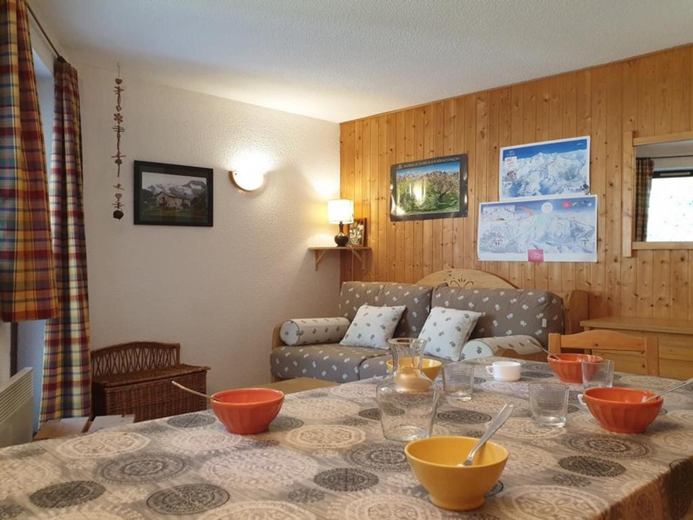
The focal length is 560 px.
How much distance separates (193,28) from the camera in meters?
3.06

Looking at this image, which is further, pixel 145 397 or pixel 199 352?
pixel 199 352

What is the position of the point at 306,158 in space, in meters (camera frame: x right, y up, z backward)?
(-0.35, 0.91, -4.99)

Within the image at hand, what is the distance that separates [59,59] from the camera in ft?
10.8

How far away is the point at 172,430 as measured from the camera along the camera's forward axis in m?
1.19

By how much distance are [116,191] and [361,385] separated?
286 cm

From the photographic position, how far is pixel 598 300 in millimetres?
3605

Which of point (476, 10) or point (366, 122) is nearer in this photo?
point (476, 10)

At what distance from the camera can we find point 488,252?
4.14 metres

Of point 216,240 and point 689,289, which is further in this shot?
point 216,240

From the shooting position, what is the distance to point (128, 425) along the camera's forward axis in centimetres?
122

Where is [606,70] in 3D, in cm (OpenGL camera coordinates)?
(166, 122, -357)

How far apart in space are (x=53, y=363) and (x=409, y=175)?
2977 mm

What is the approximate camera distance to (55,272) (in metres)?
3.11

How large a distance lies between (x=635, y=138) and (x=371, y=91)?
72.7 inches

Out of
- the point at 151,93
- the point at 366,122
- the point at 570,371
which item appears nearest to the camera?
the point at 570,371

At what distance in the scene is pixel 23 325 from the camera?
3.36 metres

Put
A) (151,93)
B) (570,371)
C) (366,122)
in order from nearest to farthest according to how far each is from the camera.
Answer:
(570,371) → (151,93) → (366,122)

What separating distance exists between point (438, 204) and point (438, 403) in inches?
129

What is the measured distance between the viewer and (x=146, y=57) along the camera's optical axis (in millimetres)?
3527

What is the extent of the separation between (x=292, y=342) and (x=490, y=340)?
5.41 feet

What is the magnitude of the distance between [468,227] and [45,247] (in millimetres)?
2957

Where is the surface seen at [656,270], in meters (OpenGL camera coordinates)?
(1.87, -0.06, -3.36)
